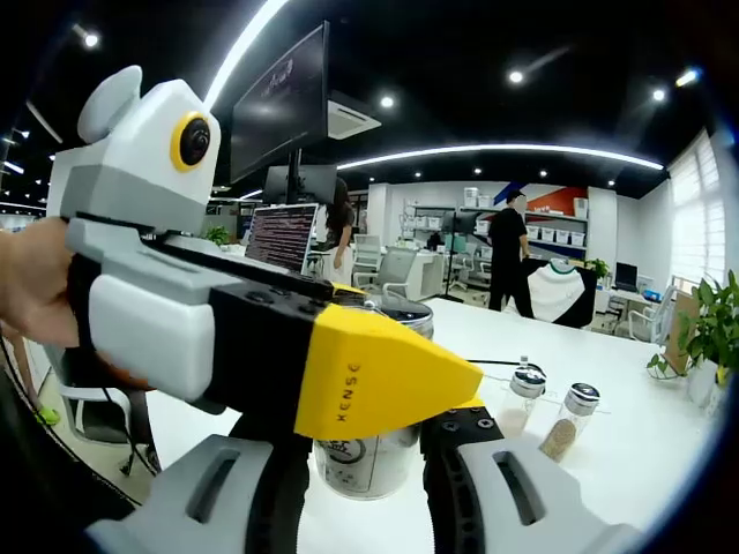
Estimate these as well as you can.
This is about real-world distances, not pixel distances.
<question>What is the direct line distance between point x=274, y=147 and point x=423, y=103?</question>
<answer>10.0 ft</answer>
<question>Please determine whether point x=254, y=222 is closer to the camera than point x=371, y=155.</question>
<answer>yes</answer>
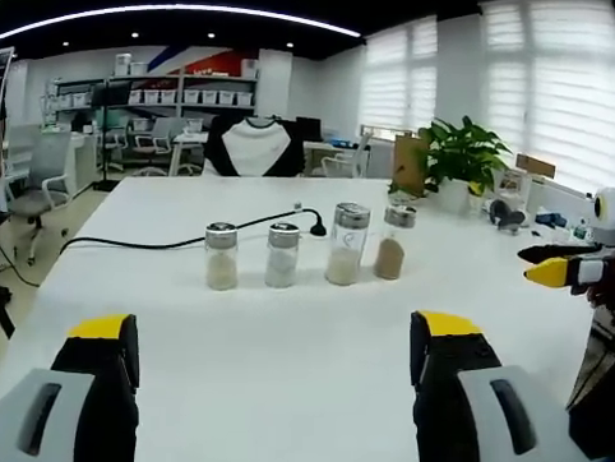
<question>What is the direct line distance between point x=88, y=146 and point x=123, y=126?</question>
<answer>3.8 ft</answer>
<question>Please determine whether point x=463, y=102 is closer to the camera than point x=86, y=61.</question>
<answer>yes</answer>
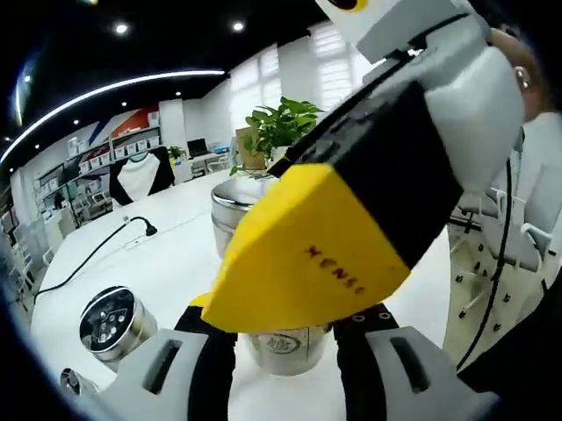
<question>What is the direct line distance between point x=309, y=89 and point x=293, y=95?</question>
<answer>1.1 ft</answer>
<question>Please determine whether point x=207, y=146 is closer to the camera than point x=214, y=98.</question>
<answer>yes</answer>
